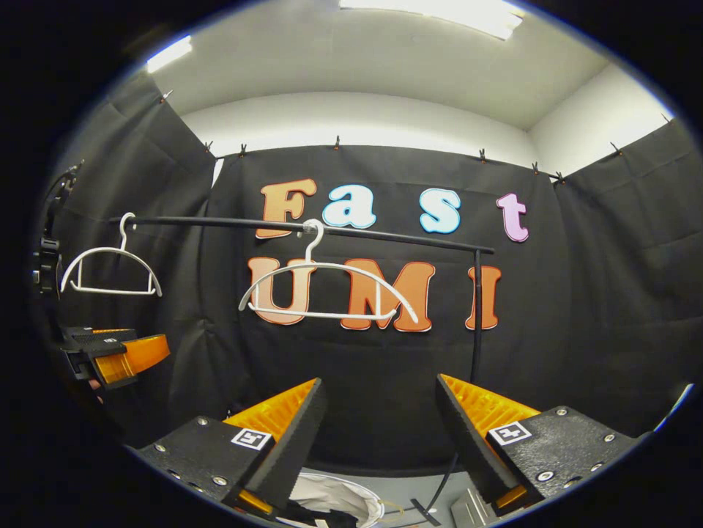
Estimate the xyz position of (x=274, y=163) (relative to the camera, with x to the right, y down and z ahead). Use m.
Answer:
(-0.415, -0.600, 1.091)

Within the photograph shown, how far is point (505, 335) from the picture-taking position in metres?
0.862

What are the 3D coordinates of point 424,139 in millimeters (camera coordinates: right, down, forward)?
(505, -1035, 1430)

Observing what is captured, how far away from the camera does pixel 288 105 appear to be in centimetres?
137.4

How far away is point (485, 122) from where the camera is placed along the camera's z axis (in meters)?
1.483

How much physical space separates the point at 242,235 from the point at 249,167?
0.447 metres

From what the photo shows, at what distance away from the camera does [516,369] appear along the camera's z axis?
32.51 inches

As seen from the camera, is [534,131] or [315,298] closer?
[315,298]

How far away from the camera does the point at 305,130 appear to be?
139.9 cm

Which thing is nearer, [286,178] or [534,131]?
[286,178]

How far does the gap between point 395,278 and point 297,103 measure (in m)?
1.692

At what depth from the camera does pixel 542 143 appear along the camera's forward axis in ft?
4.346

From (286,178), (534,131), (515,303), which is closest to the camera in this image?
(515,303)

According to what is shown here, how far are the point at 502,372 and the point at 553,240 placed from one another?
834 millimetres

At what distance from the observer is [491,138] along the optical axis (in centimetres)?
144.9

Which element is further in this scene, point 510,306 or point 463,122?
point 463,122

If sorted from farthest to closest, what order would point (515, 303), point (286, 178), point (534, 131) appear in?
point (534, 131)
point (286, 178)
point (515, 303)

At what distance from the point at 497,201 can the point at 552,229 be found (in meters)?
0.401

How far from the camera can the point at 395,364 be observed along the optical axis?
865 mm

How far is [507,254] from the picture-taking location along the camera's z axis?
36.25 inches

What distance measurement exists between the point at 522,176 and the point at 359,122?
120.1cm

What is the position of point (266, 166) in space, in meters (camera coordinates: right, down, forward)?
(-0.463, -0.580, 1.091)

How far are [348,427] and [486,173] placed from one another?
157.3 centimetres
